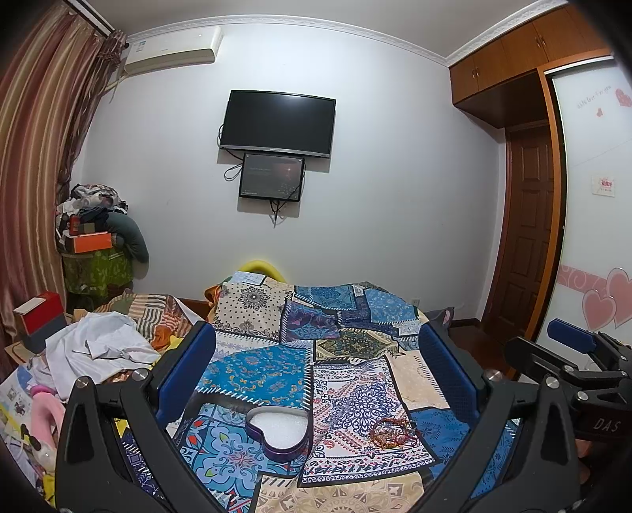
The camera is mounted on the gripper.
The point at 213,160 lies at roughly 57.4 inches from the camera.
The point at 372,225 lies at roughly 67.1 inches from the camera.
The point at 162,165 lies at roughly 54.9 inches from the camera.
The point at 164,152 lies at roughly 54.4 inches from the camera.
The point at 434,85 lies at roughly 61.4 inches from the camera.
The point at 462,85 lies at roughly 55.8 inches from the camera.
